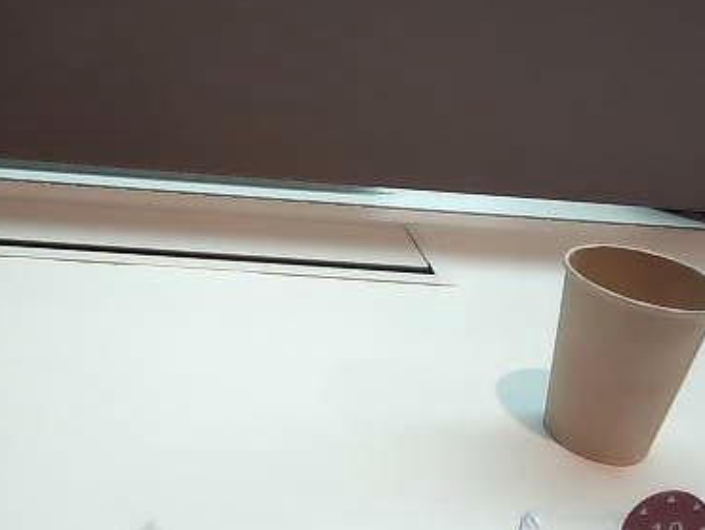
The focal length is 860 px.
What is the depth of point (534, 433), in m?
0.452
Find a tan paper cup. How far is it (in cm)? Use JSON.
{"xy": [637, 311], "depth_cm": 39.3}
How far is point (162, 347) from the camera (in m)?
0.494
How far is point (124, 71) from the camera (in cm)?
67.7
